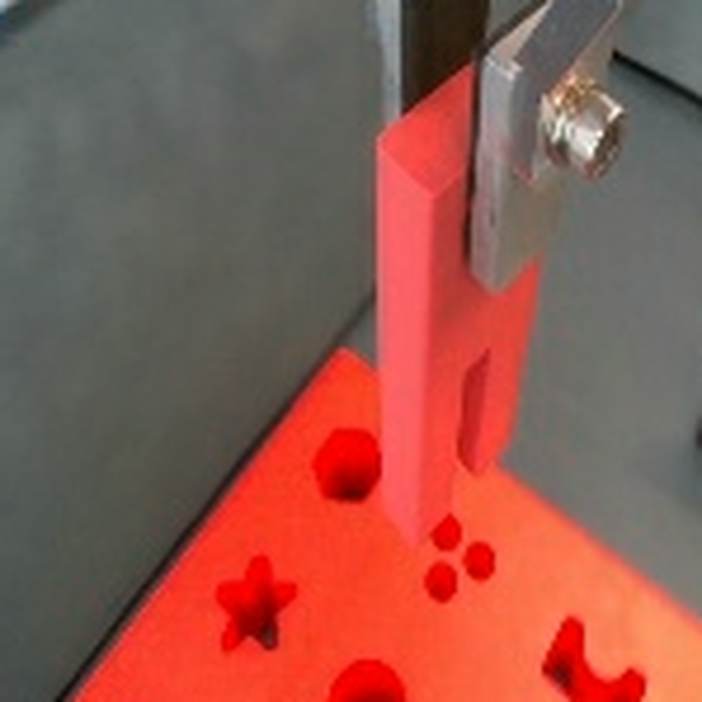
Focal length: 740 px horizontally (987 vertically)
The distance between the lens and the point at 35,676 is 38 cm.
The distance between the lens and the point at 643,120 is 56 cm.
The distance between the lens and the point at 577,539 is 35 cm.
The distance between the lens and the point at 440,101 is 13 cm.
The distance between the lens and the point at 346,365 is 41 cm.
